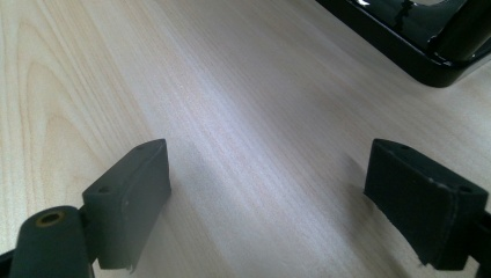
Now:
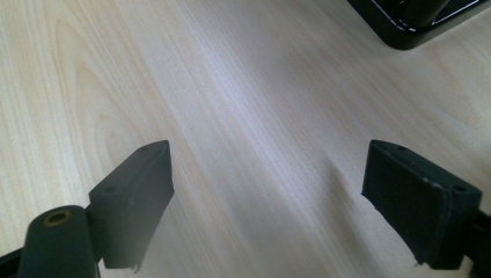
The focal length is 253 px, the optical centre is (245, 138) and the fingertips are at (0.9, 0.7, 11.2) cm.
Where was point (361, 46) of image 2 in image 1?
[393, 85]
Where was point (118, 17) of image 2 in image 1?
[107, 58]
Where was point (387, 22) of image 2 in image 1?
[418, 57]
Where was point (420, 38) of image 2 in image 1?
[458, 75]
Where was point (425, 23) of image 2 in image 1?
[465, 57]
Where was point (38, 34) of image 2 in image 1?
[4, 77]
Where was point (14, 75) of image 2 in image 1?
out of view
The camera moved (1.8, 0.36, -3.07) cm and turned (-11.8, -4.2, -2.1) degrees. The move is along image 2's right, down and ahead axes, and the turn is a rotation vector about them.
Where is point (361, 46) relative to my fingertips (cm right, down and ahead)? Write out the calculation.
Match in image 1: (393, 85)
Lens distortion: small
Corrected for the turn = (393, 85) rotated by (11.8, 4.2, 2.1) degrees = (434, 30)
Parallax in x = 434 − 361 = 73 px
Pixels from centre = 434 − 245 = 189 px
Depth = (focal length × move right − pixels from centre × move ahead) ÷ parallax = (253 × 1.8 − 189 × (-3.07)) ÷ 73 = (455.4 − (-580.23)) ÷ 73 = 1035.63 ÷ 73 = 14.2 cm
Right of the camera = (x − centre x) × depth ÷ focal length = (361 − 245) × 14.2 ÷ 253 = 6.5 cm
Down from the camera = (y − centre y) × depth ÷ focal length = (46 − 138) × 14.2 ÷ 253 = -5.2 cm
Offset = (right, down, depth) − fingertips = (6.5, -5.2, 14.2) − (0.9, 0.7, 11.2) = (5.6, -5.9, 3.0) cm
Between the fingers? no
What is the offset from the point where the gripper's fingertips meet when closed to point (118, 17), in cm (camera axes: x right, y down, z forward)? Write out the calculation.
Match in image 1: (107, 58)
Lens distortion: small
Corrected for the turn = (107, 58) rotated by (11.8, 4.2, 2.1) degrees = (123, -5)
Parallax in y = -5 − 17 = -22 px
Pixels from centre = -5 − 138 = -143 px
Depth = (focal length × move down − pixels from centre × move ahead) ÷ parallax = (253 × 0.36 − (-143) × (-3.07)) ÷ (-22) = (91.08 − 439.01) ÷ (-22) = -347.93 ÷ (-22) = 15.8 cm
Right of the camera = (x − centre x) × depth ÷ focal length = (118 − 245) × 15.8 ÷ 253 = -7.9 cm
Down from the camera = (y − centre y) × depth ÷ focal length = (17 − 138) × 15.8 ÷ 253 = -7.6 cm
Offset = (right, down, depth) − fingertips = (-7.9, -7.6, 15.8) − (0.9, 0.7, 11.2) = (-8.8, -8.3, 4.6) cm
Between the fingers? no
